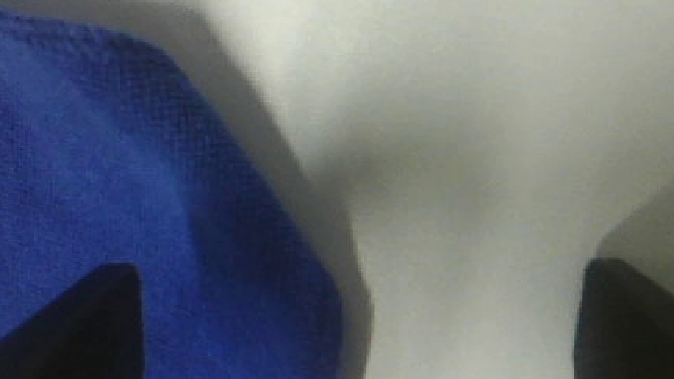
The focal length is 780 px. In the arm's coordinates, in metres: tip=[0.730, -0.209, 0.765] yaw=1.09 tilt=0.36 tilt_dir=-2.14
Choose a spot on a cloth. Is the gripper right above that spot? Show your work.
Cloth: at (30, 237)
Where the gripper would land: (401, 251)
Error right in the image ≈ -0.077 m
Error up in the image ≈ -0.008 m
Image right, in the arm's axes = (cos(yaw), sin(yaw)) = (cos(1.09), sin(1.09)) = (0.462, 0.887)
Image up, in the arm's axes = (-sin(yaw), cos(yaw)) = (-0.887, 0.462)
Move = error right · image right + error up · image up = -0.077 · (0.462, 0.887) + (-0.008) · (-0.887, 0.462) = (-0.028, -0.072) m
New position = tip + move = (0.730, -0.209) + (-0.028, -0.072) = (0.702, -0.281) m
Distance to move = √((-0.028)² + (-0.072)²) = 0.077 m
Lined up (within 0.02 m)? 0.077 ≥ 0.02, so no
